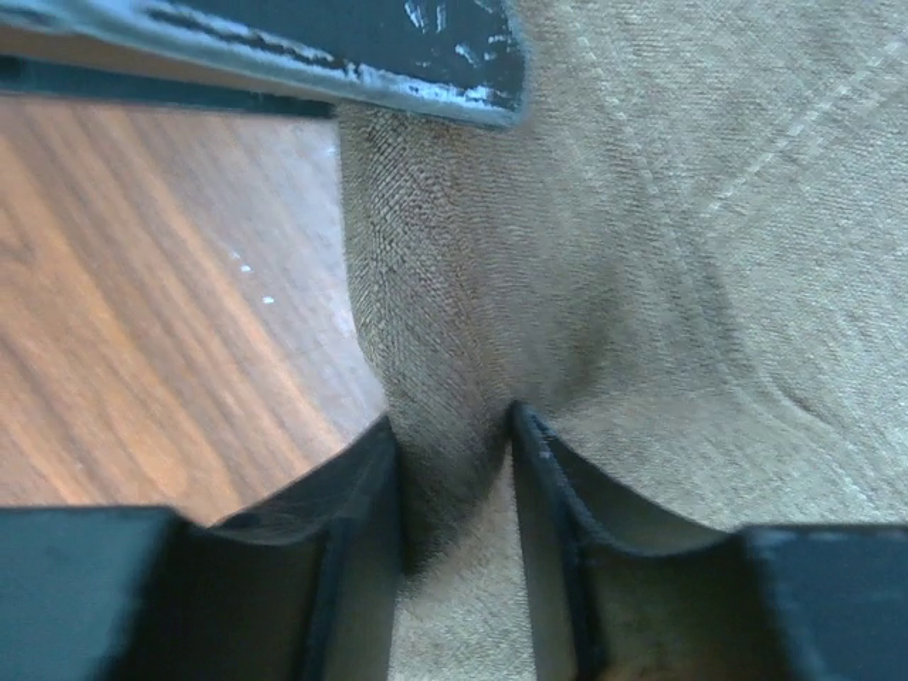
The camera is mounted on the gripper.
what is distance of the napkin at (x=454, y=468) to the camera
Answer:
It's roughly 14.5 centimetres from the lens.
